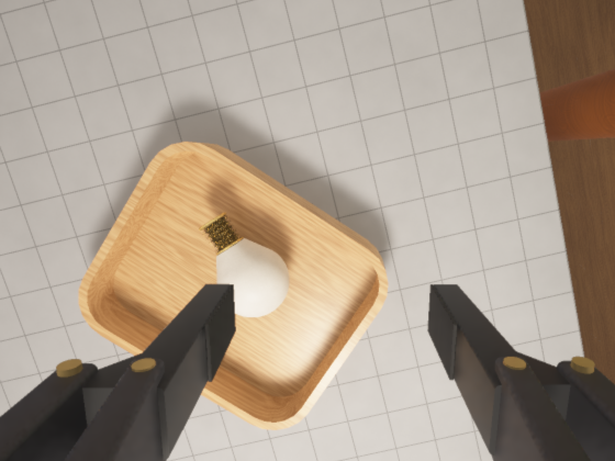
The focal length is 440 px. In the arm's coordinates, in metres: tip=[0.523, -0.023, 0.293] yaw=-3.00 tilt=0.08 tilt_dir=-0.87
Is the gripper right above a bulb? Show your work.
Bulb: at (247, 269)
Going straight down, the gripper lands at: (344, 213)
Offset right in the image ~ -0.073 m
Offset up in the image ~ -0.036 m
Image right, in the arm's axes = (cos(yaw), sin(yaw)) = (cos(-3.00), sin(-3.00)) = (-0.990, -0.141)
Image up, in the arm's axes = (-sin(yaw), cos(yaw)) = (0.141, -0.990)
Move = offset right * image right + offset up * image up = -0.073 * (-0.990, -0.141) + (-0.036) * (0.141, -0.990) = (0.067, 0.046) m
Goal = tip + move = (0.523, -0.023) + (0.067, 0.046) = (0.590, 0.023) m
Length of the move = sqrt(0.067**2 + 0.046**2) = 0.081 m
Lined up (within 0.02 m)? 0.081 >= 0.02, so no
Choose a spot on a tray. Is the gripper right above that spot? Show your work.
Tray: at (181, 260)
Going straight down, the gripper lands at: (344, 213)
Offset right in the image ~ -0.144 m
Offset up in the image ~ -0.043 m
Image right, in the arm's axes = (cos(yaw), sin(yaw)) = (cos(-3.00), sin(-3.00)) = (-0.990, -0.141)
Image up, in the arm's axes = (-sin(yaw), cos(yaw)) = (0.141, -0.990)
Move = offset right * image right + offset up * image up = -0.144 * (-0.990, -0.141) + (-0.043) * (0.141, -0.990) = (0.136, 0.063) m
Goal = tip + move = (0.523, -0.023) + (0.136, 0.063) = (0.659, 0.040) m
Length of the move = sqrt(0.136**2 + 0.063**2) = 0.150 m
Lined up (within 0.02 m)? 0.150 >= 0.02, so no
